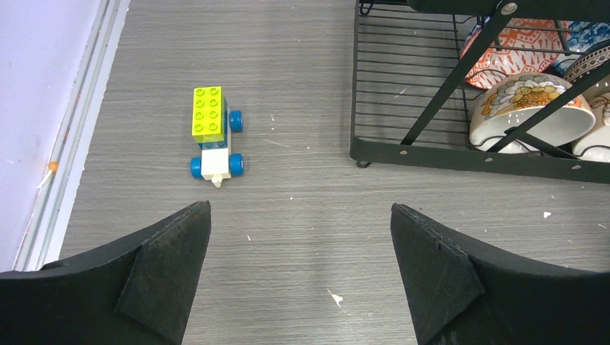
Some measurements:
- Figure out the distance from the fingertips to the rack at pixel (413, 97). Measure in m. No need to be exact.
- 0.35 meters
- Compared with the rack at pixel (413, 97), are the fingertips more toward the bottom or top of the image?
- bottom
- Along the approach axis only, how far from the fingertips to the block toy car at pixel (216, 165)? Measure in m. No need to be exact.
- 0.16 meters
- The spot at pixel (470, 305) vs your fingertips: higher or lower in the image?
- lower
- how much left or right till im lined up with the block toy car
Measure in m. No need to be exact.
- 0.10 meters to the left
